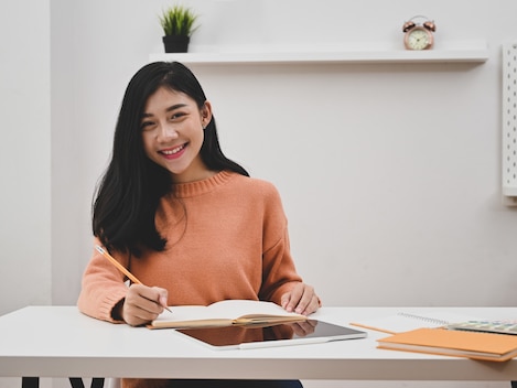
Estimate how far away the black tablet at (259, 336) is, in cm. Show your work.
Endpoints: (198, 342), (363, 330)
Actual size ≈ 30.8 cm
Size in the image = √((363 - 198)² + (342 - 330)²) = 165 px
Focal length ≈ 750 px
Distance = focal length · actual size / size in the image = 750 · 30.8 / 165 = 140.0 cm
